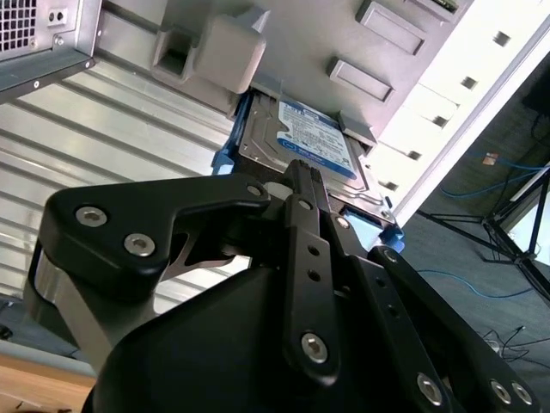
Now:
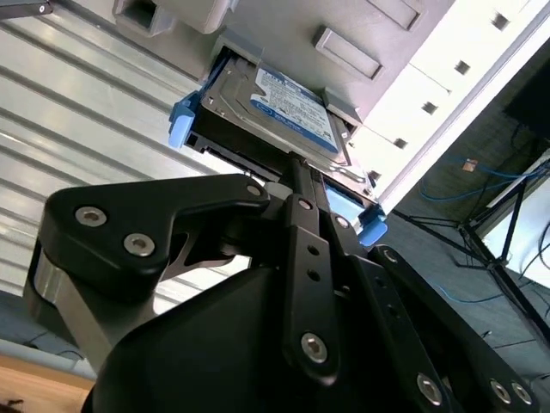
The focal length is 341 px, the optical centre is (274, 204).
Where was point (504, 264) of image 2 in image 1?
[533, 257]
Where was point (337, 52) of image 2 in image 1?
[350, 80]
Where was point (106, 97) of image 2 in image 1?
[142, 133]
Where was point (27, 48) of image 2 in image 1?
[74, 96]
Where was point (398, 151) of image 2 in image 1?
[412, 162]
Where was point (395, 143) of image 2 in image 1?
[409, 155]
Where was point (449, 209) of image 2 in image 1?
[471, 204]
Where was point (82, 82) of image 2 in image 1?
[122, 121]
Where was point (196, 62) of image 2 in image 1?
[223, 98]
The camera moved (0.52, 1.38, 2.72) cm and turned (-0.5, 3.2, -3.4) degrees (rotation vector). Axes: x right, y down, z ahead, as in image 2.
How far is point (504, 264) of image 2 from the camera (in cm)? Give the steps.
In image 1: (533, 257)
Lens distortion: small
Corrected for the turn = (533, 257) rotated by (0.5, -3.2, 3.4) degrees = (501, 266)
Disparity in x = 501 − 504 = -3 px, too small to triangulate
Estimated depth ≈ 102.2 cm
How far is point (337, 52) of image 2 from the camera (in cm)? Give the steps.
In image 1: (350, 80)
Lens distortion: small
Corrected for the turn = (350, 80) rotated by (0.5, -3.2, 3.4) degrees = (338, 82)
Disparity in y = 82 − 52 = 30 px
Pixels from centre = 82 − 204 = -122 px
Depth = (focal length × move down − pixels from centre × move ahead) ÷ disparity = (341 × 1.38 − (-122) × 2.72) ÷ 30 = (470.58 − (-331.84)) ÷ 30 = 802.42 ÷ 30 = 26.7 cm
